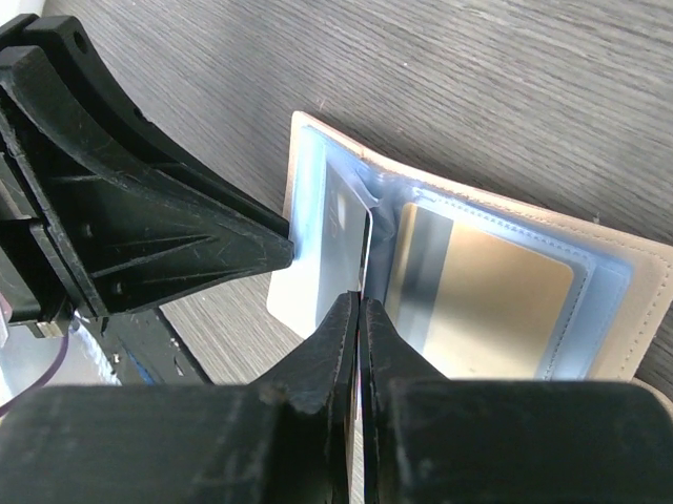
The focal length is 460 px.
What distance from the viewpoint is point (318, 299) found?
0.205 meters

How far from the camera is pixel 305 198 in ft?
0.651

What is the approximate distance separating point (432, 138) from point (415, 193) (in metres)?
0.021

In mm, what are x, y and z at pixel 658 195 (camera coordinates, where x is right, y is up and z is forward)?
(88, 15, 117)

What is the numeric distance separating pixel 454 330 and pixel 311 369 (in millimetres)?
89

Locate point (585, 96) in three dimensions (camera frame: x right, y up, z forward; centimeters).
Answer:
(7.2, 4.5, 12.6)

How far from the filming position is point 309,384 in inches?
3.05

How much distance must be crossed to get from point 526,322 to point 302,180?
108 mm

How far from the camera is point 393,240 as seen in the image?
0.173m

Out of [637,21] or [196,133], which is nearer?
[637,21]

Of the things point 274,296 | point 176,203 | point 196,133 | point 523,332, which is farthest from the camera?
point 196,133

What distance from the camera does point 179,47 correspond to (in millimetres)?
271

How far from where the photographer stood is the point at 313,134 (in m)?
0.192

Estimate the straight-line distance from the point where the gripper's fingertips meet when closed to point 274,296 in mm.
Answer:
91

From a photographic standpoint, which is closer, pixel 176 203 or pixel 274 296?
pixel 176 203

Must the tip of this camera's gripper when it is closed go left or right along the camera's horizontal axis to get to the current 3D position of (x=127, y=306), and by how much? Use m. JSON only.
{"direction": "left", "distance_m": 0.093}

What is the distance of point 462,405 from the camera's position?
0.105 feet

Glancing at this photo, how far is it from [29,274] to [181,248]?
52mm

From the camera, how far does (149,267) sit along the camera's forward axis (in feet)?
0.640

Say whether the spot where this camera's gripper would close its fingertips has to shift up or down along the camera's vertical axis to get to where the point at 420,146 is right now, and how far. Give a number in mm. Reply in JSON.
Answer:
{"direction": "up", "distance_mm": 57}

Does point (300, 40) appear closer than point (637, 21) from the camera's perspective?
No

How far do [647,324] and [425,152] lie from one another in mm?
91

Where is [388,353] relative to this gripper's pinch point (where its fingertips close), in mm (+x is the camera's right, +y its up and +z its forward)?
(4, -4, -56)

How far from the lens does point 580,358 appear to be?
0.132 meters

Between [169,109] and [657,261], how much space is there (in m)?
0.272

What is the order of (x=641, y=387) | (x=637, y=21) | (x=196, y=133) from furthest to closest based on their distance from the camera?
(x=196, y=133), (x=637, y=21), (x=641, y=387)

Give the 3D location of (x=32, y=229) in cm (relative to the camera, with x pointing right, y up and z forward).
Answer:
(-10.4, 0.8, 16.1)
